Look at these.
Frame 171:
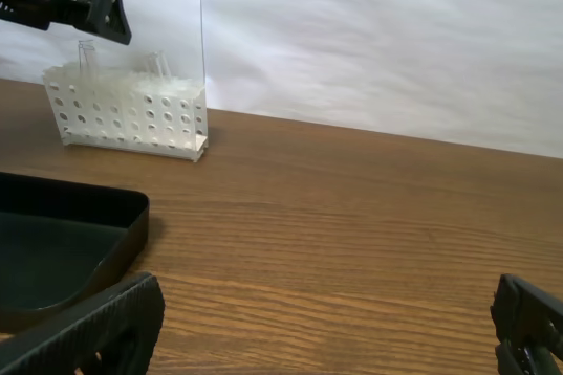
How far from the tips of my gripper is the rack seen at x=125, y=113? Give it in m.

0.431m.

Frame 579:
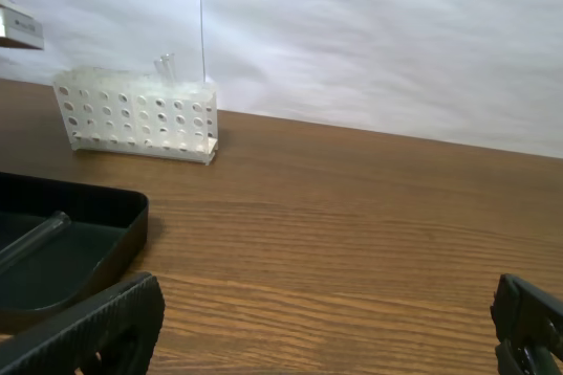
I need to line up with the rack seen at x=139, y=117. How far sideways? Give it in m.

0.258m left.

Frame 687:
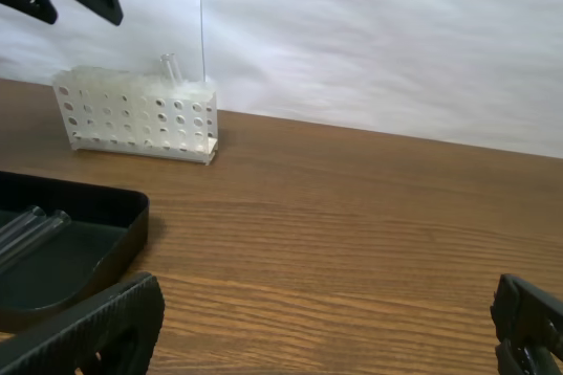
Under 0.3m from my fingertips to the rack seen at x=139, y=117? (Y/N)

N.

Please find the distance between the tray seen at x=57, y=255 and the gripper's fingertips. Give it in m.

0.311m.

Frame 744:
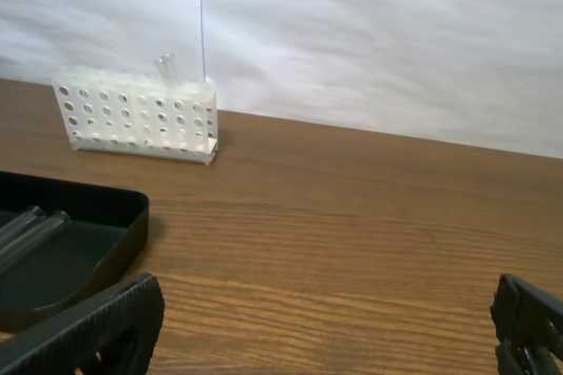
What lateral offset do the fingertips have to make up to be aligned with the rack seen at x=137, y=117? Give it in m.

0.262m left.

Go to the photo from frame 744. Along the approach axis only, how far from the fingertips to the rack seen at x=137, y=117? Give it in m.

0.323m.

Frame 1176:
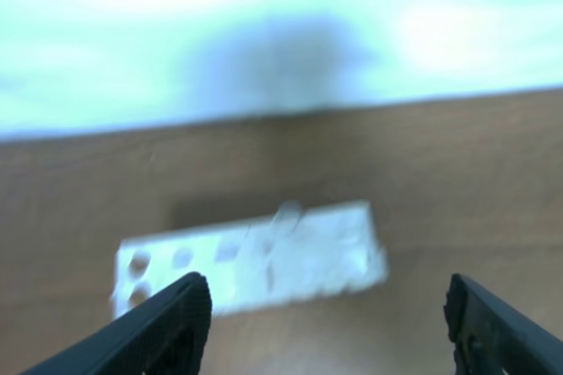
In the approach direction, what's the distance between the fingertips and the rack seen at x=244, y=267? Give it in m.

0.095m.

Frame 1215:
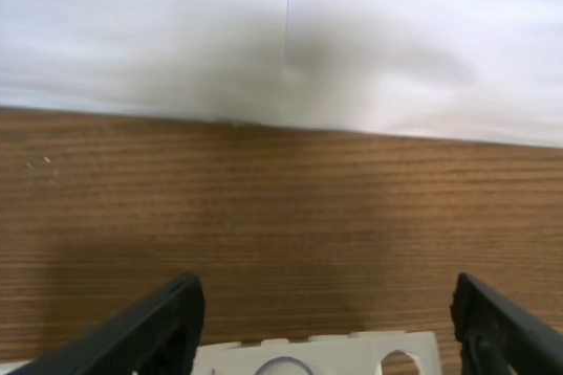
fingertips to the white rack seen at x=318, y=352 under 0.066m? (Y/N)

Y.

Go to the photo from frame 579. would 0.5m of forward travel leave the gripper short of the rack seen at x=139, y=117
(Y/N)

N.

